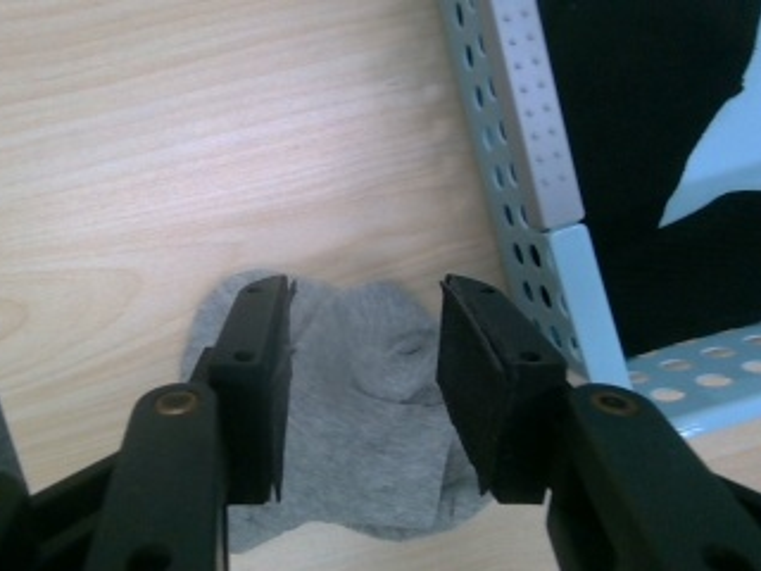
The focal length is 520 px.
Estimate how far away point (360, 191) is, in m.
0.212
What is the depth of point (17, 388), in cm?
21.3
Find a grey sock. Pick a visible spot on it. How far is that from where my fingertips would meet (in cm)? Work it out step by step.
Where the fingertips would meet: at (360, 320), depth ~ 11.4 cm
Grey sock: at (372, 403), depth ~ 21.8 cm
Ahead = object depth - fingertip depth = 21.8 - 11.4 = 10.4 cm
Right of the fingertips ~ 1.4 cm
Down from the fingertips ~ 4.2 cm
Straight-line distance = sqrt(ahead**2 + right**2 + down**2) = sqrt(10.4**2 + 1.4**2 + 4.2**2) = 11.3 cm
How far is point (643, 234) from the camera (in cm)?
21.1
